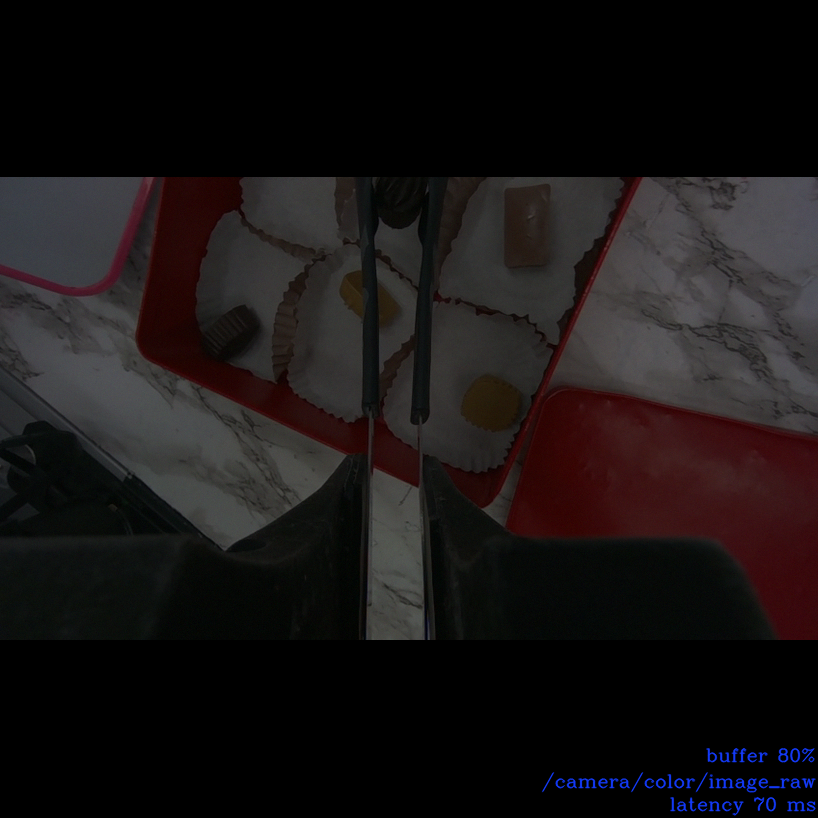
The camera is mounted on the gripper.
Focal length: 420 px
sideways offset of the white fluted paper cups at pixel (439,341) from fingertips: 0.021 m to the right.
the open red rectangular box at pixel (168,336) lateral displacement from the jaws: 0.128 m to the left.
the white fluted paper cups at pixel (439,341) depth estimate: 0.228 m.
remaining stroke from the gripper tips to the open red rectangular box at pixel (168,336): 0.097 m.
